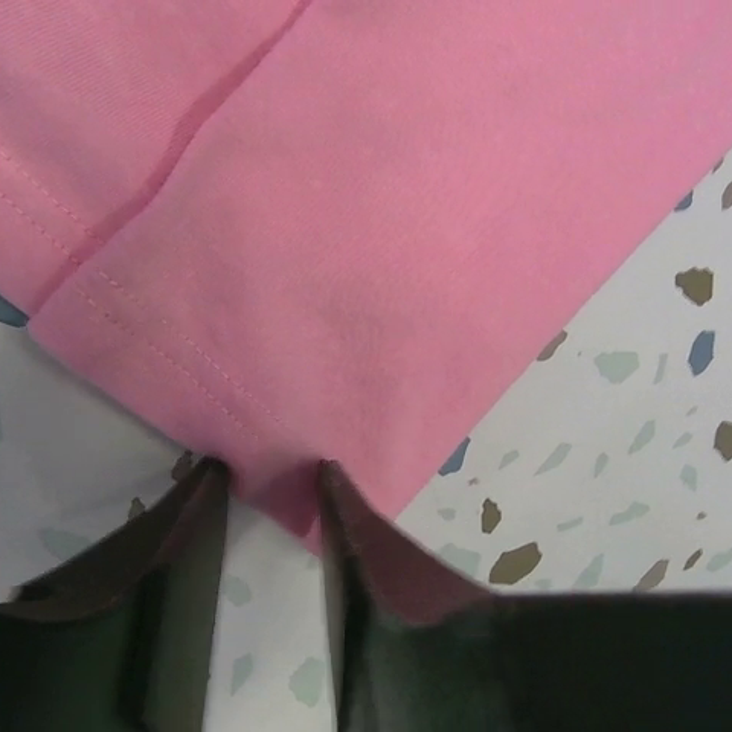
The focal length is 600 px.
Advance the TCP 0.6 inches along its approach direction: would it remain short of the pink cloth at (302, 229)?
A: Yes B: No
A
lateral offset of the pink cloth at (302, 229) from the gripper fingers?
right by 0.3 inches
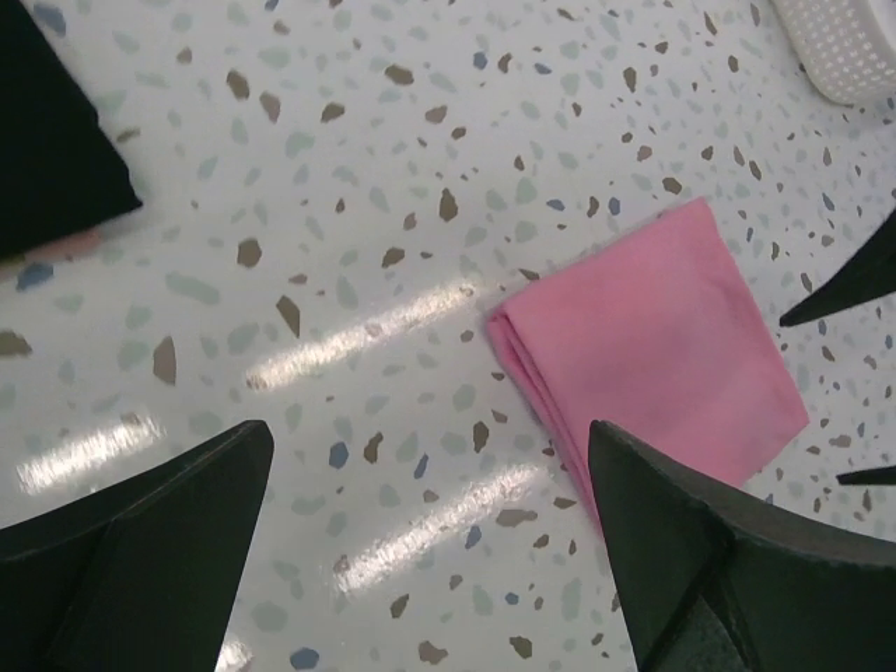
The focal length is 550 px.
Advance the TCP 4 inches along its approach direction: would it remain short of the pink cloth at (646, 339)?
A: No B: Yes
B
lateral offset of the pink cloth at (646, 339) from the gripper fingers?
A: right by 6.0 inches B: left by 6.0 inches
A
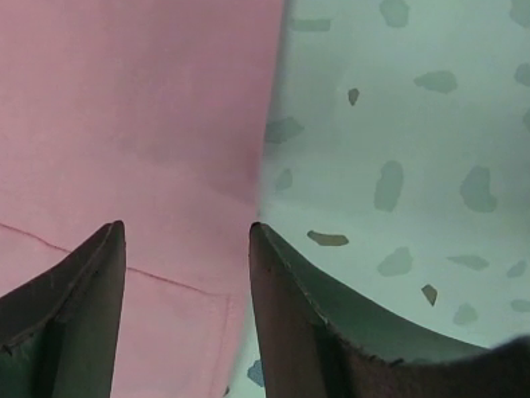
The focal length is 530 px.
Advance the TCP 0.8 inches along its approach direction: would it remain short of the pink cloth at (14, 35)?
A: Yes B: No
A
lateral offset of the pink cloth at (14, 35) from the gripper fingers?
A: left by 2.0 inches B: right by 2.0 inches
A
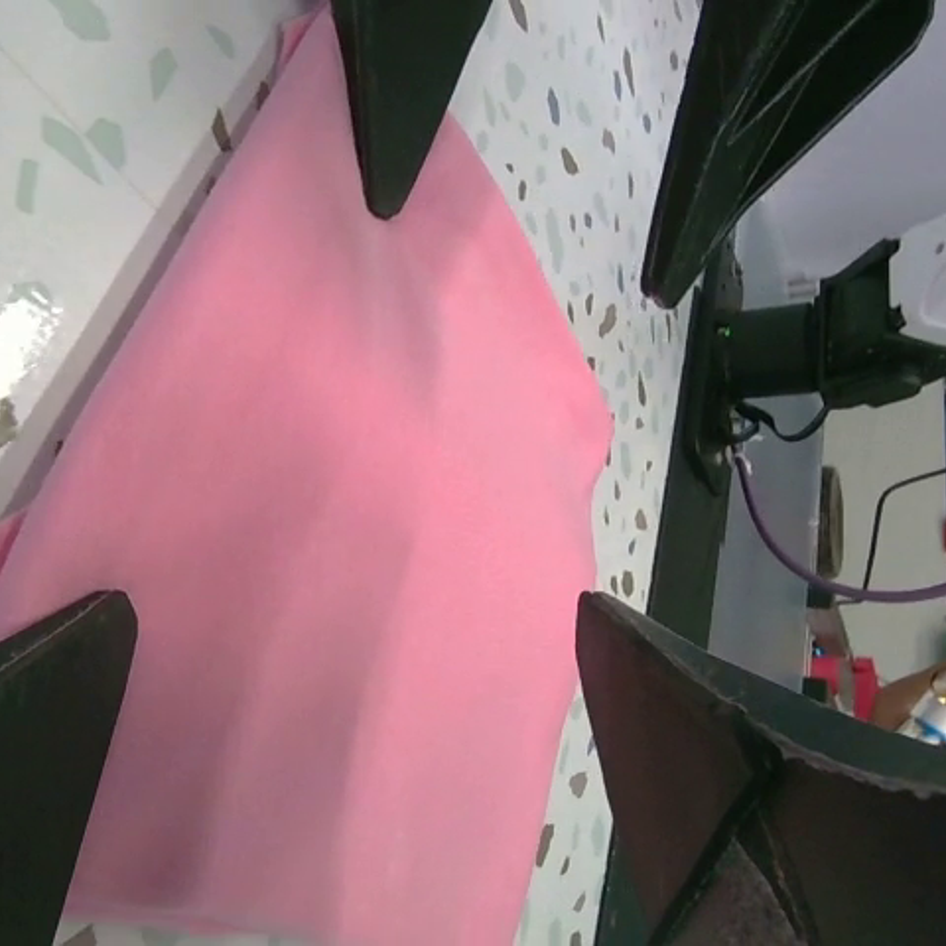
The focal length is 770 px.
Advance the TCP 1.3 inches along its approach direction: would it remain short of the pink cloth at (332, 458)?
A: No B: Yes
B
